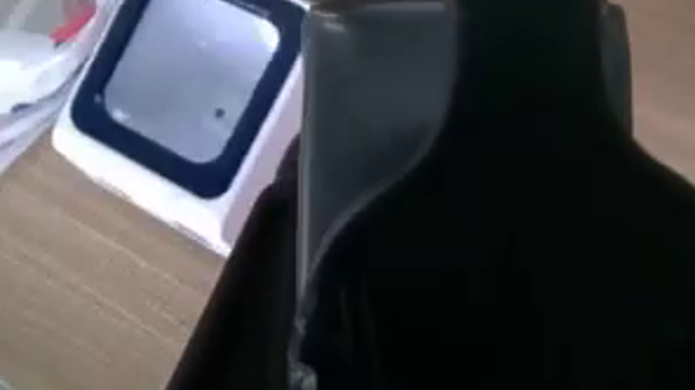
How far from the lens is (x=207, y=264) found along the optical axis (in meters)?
0.369

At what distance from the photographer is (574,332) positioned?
0.059 m

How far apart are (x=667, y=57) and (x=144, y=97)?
243mm

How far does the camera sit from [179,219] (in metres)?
0.329

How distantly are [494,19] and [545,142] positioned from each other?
1.1cm

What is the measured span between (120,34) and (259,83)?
0.068 meters

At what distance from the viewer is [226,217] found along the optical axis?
1.061 feet

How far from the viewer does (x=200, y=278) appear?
0.368 meters

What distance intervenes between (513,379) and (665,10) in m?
0.358

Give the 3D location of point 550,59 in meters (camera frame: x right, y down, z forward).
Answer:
(0.016, -0.011, 0.062)

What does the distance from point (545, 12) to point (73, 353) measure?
1.151 ft

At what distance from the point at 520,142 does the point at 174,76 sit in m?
0.289

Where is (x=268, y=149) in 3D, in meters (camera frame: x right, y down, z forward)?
(-0.032, -0.019, 0.327)

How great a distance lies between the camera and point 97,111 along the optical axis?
33.8 cm

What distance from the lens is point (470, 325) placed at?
60 millimetres

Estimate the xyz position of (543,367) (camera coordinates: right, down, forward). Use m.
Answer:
(0.016, 0.014, 0.059)

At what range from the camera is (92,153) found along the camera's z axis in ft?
1.105

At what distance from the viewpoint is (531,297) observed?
60 millimetres
